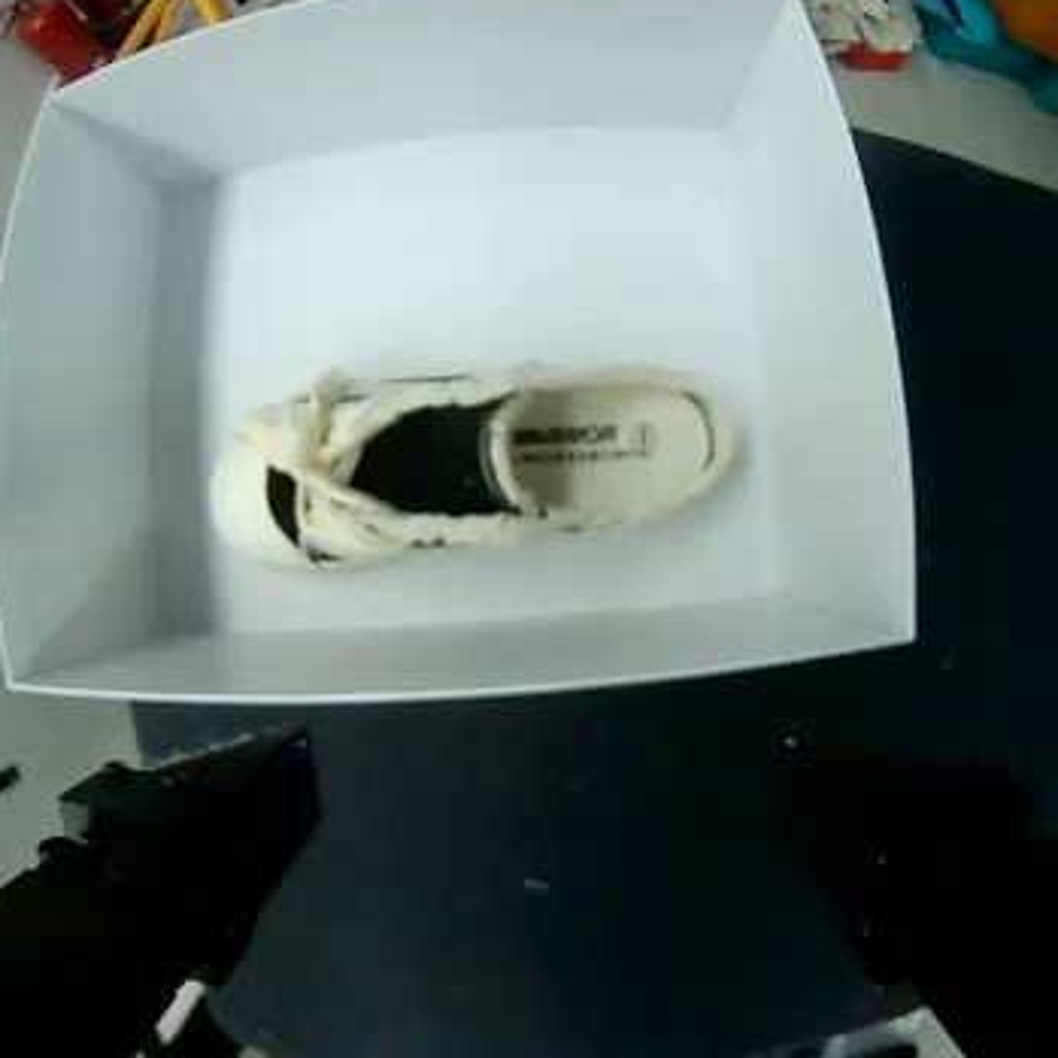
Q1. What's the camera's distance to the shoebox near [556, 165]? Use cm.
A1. From the viewpoint of this photo, the shoebox near [556, 165] is 33.9 centimeters away.

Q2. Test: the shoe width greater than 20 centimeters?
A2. No

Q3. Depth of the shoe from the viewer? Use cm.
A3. Along the camera's viewing axis, the shoe is 28.5 centimeters out.

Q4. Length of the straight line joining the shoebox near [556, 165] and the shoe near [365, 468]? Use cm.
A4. The distance of the shoebox near [556, 165] from the shoe near [365, 468] is about 21.3 centimeters.

